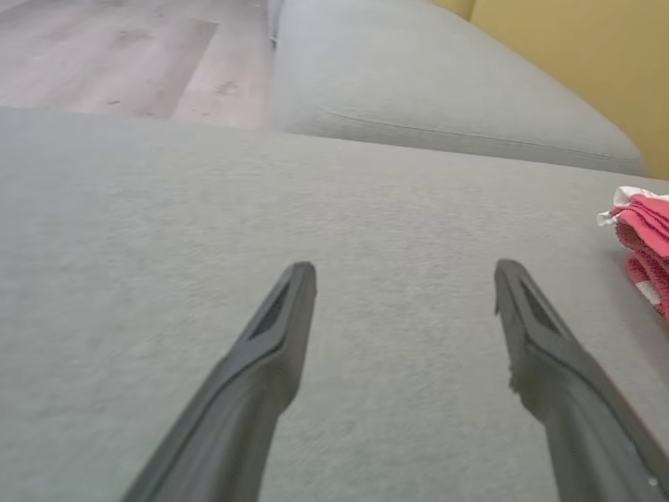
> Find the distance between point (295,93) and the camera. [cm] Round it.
Roughly 61 centimetres
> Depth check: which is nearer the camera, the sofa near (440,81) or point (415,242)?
Point (415,242)
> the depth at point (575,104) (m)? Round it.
Roughly 0.70 metres
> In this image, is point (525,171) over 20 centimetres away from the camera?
Yep
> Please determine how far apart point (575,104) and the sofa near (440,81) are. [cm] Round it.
Roughly 26 centimetres
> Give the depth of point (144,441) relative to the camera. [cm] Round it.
Roughly 15 centimetres
